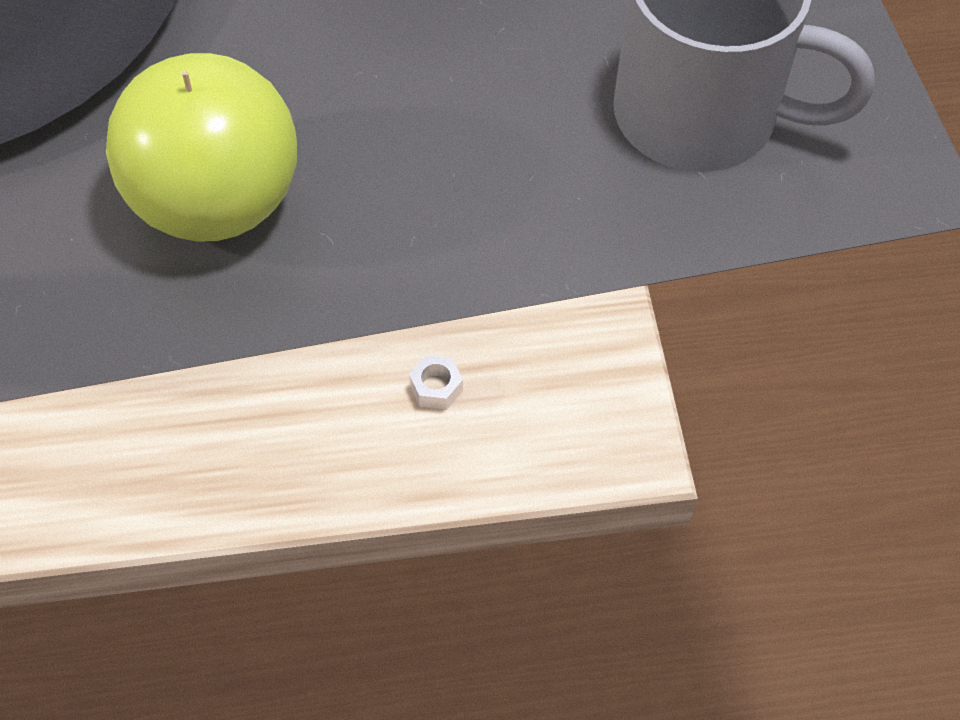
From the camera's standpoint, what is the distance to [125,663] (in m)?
1.455

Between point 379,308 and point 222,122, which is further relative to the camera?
point 379,308

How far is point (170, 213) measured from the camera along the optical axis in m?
0.587

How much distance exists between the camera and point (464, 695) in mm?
1443

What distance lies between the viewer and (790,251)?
0.633 m

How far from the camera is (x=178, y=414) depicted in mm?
588

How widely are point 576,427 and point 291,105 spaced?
212 millimetres

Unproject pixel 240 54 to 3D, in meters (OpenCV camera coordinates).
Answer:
(-0.115, -0.147, 0.687)

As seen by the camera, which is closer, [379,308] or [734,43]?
[379,308]

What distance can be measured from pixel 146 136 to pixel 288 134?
5.9cm

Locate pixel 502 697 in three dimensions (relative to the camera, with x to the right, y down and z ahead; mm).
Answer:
(23, 341, 1443)

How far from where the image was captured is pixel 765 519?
5.075ft

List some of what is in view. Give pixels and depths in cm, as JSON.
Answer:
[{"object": "mug", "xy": [722, 86], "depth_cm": 60.5}]

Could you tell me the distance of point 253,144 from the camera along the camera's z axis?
0.581 metres

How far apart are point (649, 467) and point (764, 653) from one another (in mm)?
955

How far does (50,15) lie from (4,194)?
10.5cm

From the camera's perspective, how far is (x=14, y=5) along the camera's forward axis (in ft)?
2.281

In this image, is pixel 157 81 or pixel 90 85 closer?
pixel 157 81
